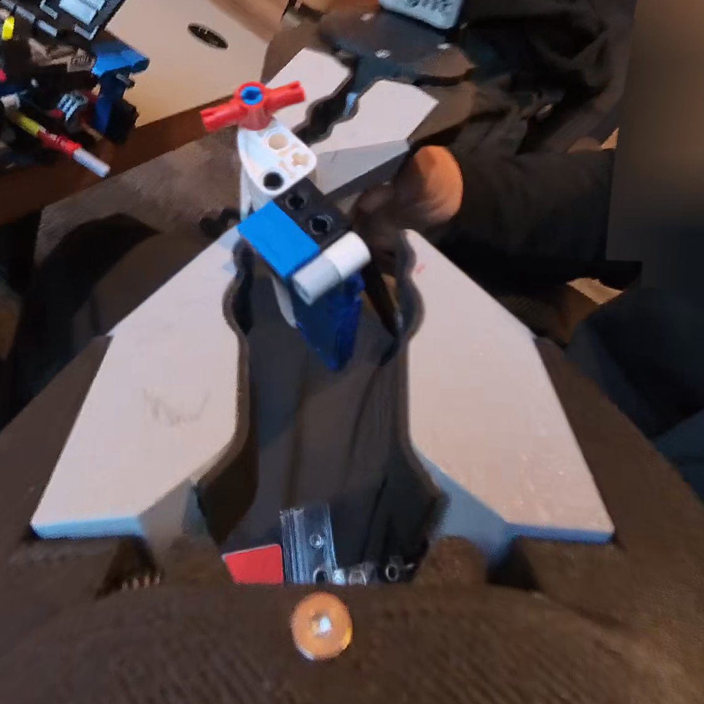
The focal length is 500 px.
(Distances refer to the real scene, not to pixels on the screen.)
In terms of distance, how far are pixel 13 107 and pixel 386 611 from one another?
22.7cm

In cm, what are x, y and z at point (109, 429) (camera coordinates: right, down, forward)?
(-3.7, 1.1, 7.6)

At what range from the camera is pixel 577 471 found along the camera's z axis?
7.4 cm

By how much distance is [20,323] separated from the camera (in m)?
0.38

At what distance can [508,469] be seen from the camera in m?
0.07

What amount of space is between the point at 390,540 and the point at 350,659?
23.7cm

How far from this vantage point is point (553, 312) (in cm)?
41.5

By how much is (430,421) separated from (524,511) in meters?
0.02

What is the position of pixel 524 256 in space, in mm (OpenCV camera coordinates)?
(132, -76, 383)

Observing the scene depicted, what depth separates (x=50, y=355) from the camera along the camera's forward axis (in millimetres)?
350

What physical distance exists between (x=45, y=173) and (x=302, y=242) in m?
0.18

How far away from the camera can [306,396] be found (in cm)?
32.8

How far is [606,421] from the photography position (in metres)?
0.08

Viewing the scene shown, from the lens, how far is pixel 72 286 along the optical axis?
13.31 inches

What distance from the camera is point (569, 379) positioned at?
87mm

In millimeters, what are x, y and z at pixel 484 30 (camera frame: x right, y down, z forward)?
(261, -633, 905)
